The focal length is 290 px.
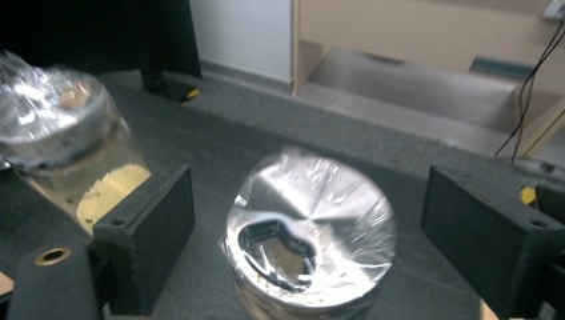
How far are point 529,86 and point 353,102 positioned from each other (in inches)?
33.92

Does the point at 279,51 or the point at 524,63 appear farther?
the point at 279,51

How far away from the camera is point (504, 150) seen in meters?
1.49

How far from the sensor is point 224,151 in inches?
23.49

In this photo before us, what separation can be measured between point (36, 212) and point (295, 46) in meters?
1.45

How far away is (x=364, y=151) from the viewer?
1488 mm

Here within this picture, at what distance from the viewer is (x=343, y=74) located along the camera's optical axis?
2.04 meters

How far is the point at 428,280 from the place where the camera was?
1.363 feet

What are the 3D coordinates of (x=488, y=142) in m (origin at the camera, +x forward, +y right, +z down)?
(1.548, 1.107, -0.099)

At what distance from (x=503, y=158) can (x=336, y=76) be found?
1.09 metres

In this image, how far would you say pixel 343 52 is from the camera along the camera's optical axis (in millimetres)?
2248

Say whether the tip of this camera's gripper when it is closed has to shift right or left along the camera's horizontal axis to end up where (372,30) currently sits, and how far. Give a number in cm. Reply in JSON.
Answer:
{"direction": "right", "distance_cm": 39.9}

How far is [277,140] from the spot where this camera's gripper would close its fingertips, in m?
0.51

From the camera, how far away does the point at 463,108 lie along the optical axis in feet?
5.73

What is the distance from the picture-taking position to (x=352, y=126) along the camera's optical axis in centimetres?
162.5

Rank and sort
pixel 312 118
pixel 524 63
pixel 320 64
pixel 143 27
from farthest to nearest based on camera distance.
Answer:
pixel 320 64 > pixel 312 118 > pixel 143 27 > pixel 524 63

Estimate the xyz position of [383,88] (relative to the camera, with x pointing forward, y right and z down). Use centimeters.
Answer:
(190.9, 66.4, -47.2)

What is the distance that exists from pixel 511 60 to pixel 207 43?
164.1 centimetres

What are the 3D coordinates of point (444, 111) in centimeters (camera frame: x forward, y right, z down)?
(173.5, 97.4, -29.5)

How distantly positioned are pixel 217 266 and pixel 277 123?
127.5cm

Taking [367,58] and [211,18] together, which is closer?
[211,18]

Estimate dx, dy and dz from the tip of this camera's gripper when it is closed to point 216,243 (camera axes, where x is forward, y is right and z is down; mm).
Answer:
(344, -112, 124)

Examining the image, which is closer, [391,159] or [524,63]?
[524,63]

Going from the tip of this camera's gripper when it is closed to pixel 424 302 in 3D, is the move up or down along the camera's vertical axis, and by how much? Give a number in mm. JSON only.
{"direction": "down", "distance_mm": 190}

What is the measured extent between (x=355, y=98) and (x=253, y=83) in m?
0.66

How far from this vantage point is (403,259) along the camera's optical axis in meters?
0.44

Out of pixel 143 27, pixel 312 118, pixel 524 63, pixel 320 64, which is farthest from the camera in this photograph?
pixel 320 64
